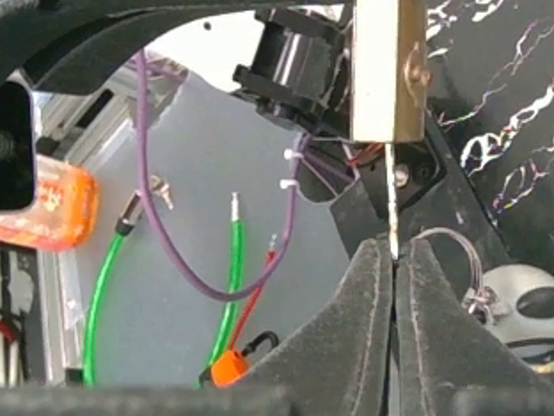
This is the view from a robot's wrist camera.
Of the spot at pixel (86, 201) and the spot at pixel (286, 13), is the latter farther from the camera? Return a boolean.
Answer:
false
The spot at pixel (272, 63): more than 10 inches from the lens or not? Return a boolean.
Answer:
true
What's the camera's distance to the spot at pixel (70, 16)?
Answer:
7.3 inches
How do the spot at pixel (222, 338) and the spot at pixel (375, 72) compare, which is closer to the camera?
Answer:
the spot at pixel (375, 72)
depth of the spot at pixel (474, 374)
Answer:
3.2 inches
